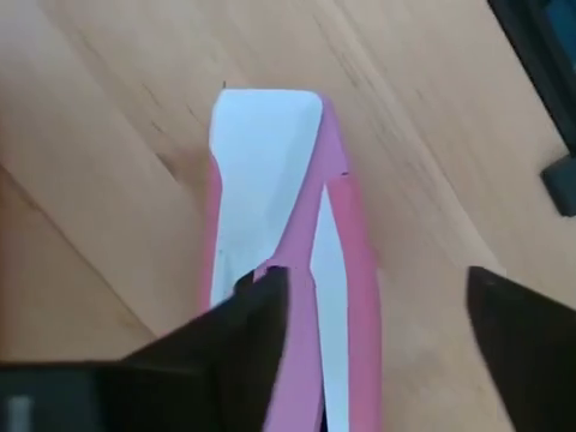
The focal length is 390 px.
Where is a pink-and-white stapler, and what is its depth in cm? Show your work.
Position in the image: (286, 217)
Endpoints: (207, 260), (373, 260)
Size in pixels = 373 − 207 = 166 px
Physical size ≈ 5.6 cm
Distance = focal length × physical size ÷ size in pixels = 390 × 5.6 ÷ 166 = 13.2 cm
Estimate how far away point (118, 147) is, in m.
0.147
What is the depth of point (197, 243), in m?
0.157
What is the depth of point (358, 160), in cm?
16.4
